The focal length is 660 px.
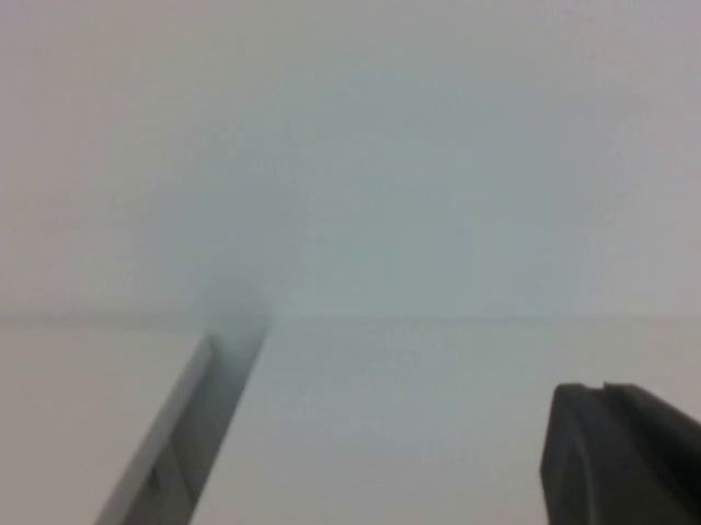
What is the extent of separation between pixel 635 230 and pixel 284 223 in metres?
0.295

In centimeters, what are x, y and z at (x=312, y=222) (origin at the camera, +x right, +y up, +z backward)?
(-2.7, 4.3, -58.0)

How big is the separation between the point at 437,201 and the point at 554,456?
1.495 ft

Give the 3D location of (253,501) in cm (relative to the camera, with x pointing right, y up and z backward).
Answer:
(-6.0, -15.4, -44.5)

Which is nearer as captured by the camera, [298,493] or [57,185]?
[298,493]

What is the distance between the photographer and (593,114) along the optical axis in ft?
1.670

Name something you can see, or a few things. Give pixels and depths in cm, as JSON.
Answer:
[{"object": "grey strip", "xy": [160, 439], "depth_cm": 53.4}]

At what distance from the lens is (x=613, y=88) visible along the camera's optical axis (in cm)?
49.9

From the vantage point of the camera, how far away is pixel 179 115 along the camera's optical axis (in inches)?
21.60

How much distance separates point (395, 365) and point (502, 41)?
0.269 meters

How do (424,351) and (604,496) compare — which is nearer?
(604,496)

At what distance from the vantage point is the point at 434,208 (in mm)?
560

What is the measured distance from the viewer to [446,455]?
46.9cm

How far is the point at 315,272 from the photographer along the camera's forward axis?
60.4 cm

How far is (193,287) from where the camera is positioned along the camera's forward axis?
62.5 cm

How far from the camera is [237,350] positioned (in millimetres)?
656

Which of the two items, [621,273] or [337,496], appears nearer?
[337,496]

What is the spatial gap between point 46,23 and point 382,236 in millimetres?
318
